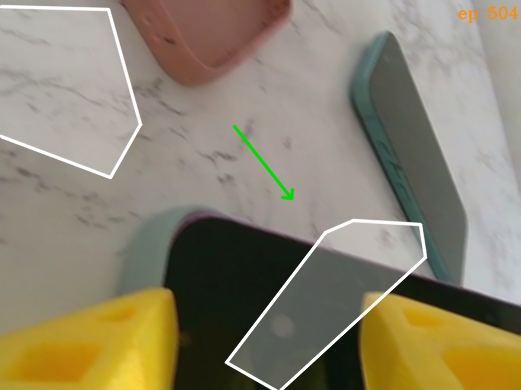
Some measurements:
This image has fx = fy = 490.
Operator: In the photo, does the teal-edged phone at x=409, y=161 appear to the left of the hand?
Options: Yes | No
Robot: No
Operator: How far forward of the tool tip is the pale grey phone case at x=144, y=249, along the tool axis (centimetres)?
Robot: 1.5 cm
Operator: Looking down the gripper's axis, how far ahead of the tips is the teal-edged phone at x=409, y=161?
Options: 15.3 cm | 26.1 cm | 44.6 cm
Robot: 15.3 cm
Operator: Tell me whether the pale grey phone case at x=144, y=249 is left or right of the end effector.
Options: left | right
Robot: left
